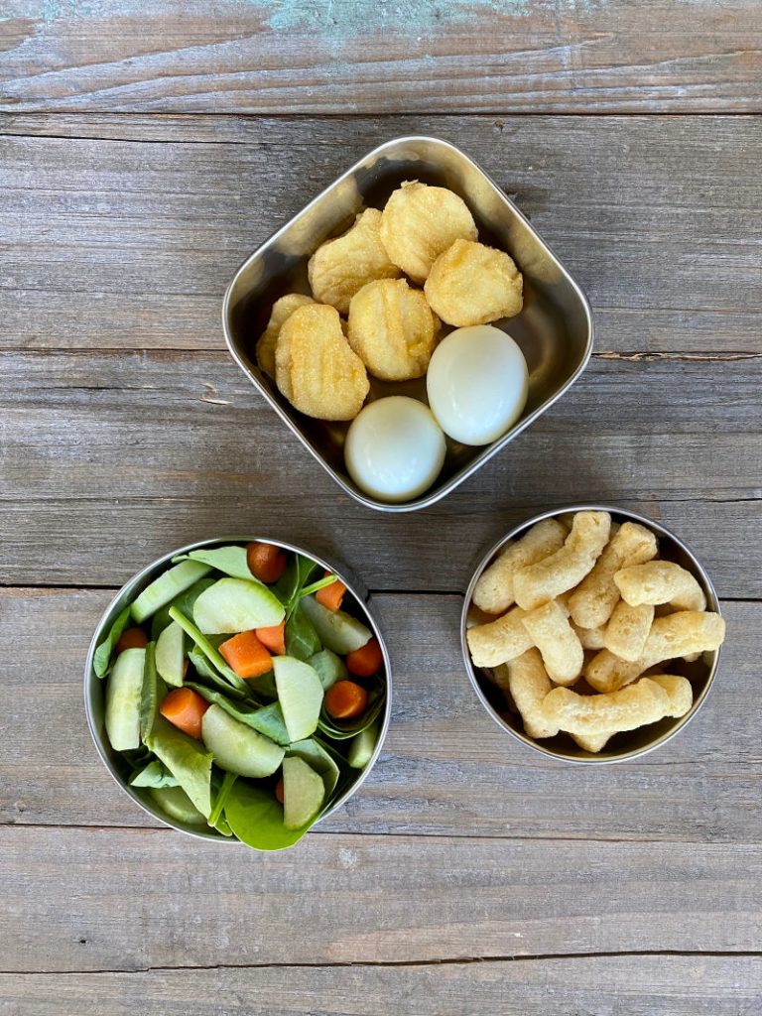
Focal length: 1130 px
I'm wondering how far the hard boiled egg at pixel (476,384) is from the square stainless steel container at pixel (497,225). Answer: 7.6 cm.
Depth estimate for the round stainless steel container at pixel (99,685), please. Answer: 48.5 cm.
What is the Euclidean distance between the cucumber slice at pixel (125,700) and the pale yellow snack puff at pixel (659,648)? Answer: 22.7 cm.
is the round stainless steel container at pixel (99,685) thinner than 10 cm across Answer: No.
So how long's the pale yellow snack puff at pixel (659,648)? Answer: 6.2 cm.
length the cucumber slice at pixel (125,700) please Answer: 4.3 cm.
